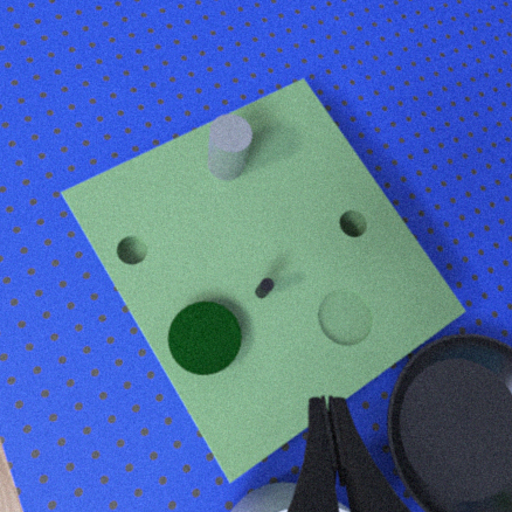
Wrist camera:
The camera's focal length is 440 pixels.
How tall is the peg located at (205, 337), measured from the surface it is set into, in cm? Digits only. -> 0.9
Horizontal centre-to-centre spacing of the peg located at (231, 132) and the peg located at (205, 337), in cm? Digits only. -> 11.0
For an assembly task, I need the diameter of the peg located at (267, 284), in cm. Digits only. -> 0.8
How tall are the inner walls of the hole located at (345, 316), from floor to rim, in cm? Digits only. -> 0.3
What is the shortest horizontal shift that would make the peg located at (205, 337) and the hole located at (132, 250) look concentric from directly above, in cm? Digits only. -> 6.7
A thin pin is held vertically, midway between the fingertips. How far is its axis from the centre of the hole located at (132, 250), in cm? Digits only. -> 10.7
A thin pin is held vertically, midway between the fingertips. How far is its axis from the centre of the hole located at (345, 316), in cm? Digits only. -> 7.0
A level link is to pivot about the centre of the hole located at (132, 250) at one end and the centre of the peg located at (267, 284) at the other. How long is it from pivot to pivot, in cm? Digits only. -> 7.9
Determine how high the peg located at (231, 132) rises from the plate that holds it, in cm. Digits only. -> 3.6
